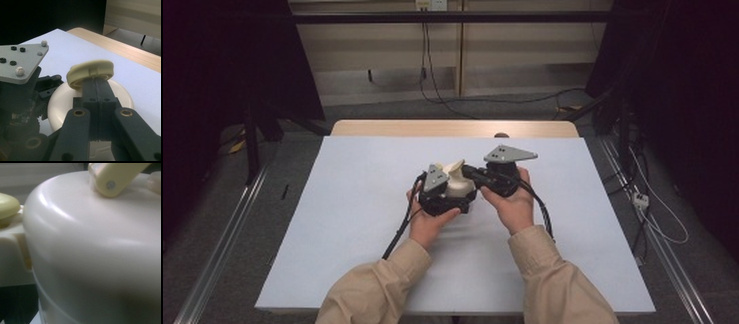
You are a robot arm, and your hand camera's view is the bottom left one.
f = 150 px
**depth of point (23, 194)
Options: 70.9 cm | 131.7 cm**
131.7 cm

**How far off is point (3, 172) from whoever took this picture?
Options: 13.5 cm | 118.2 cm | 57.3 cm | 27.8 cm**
118.2 cm

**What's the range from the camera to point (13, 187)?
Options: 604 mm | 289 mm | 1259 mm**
1259 mm

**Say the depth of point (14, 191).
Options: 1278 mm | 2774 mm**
1278 mm

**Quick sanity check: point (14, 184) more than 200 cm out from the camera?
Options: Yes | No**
No

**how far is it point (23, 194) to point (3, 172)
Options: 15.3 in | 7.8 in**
7.8 in

